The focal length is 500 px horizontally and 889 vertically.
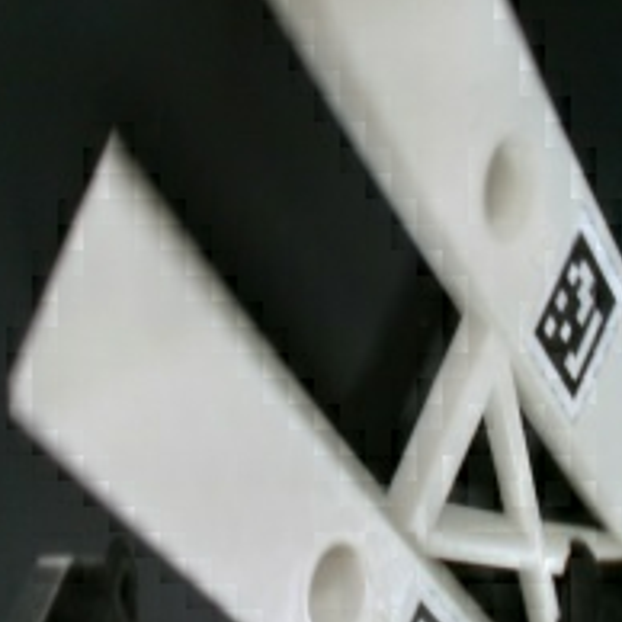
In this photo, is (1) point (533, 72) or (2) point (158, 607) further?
(2) point (158, 607)

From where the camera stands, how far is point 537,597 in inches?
6.45

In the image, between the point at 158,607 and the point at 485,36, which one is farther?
the point at 158,607

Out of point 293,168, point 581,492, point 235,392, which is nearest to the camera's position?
point 235,392

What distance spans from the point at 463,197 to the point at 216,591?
0.08 meters

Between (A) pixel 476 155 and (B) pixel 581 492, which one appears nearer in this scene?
(A) pixel 476 155

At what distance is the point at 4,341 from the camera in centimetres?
12.5

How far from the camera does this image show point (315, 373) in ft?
0.49

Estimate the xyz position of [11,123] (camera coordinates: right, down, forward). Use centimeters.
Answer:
(-6.9, -2.4, 11.9)

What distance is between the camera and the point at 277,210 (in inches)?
5.52

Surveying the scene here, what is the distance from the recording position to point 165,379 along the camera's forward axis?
10.7cm

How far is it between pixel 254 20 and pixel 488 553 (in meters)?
0.11

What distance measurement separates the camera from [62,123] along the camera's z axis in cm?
12.2

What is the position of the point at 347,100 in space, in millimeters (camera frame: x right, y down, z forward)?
(9, -30, 127)

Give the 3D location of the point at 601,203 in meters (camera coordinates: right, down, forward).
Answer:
(0.100, -0.021, 0.174)

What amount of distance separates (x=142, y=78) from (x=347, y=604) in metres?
0.09

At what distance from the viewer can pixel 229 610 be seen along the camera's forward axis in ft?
0.39

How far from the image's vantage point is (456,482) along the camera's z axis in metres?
0.17

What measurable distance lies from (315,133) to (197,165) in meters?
0.03

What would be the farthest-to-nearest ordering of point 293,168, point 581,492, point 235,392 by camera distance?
point 581,492 → point 293,168 → point 235,392

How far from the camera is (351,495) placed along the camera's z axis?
0.408 feet

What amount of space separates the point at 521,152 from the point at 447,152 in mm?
21

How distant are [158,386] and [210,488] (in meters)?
0.02
